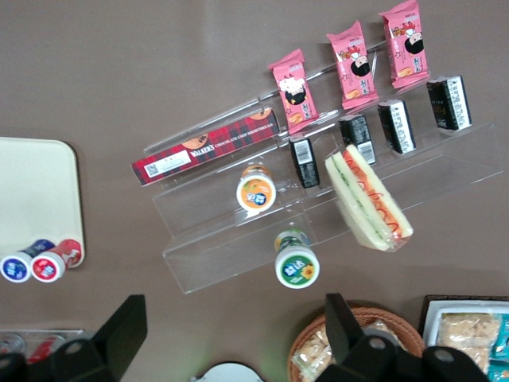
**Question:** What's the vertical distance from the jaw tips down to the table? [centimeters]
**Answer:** 45.0 centimetres

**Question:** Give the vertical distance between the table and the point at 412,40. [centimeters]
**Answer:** 6.5 centimetres

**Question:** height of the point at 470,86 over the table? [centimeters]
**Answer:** 0.0 centimetres

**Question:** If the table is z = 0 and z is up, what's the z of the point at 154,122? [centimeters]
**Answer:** 0.0 centimetres

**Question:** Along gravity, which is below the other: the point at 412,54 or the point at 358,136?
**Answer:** The point at 412,54

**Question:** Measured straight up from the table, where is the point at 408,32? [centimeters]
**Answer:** 6.5 centimetres

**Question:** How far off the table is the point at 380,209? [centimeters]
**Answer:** 22.6 centimetres

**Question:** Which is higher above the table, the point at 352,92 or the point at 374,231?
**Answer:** The point at 374,231

